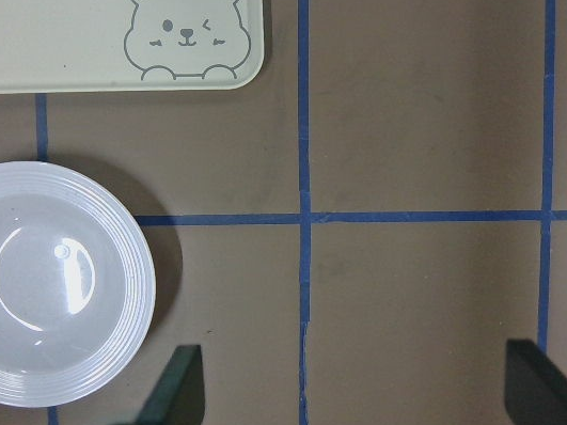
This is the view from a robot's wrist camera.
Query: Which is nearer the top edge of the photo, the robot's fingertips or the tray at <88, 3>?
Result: the tray at <88, 3>
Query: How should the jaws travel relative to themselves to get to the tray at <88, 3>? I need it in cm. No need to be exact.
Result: left 22 / up 18 / forward 31
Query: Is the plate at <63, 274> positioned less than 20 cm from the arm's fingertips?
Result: no
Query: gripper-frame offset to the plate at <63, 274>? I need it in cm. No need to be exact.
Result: left 25 / down 7 / forward 30
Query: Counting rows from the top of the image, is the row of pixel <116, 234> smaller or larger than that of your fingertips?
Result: smaller
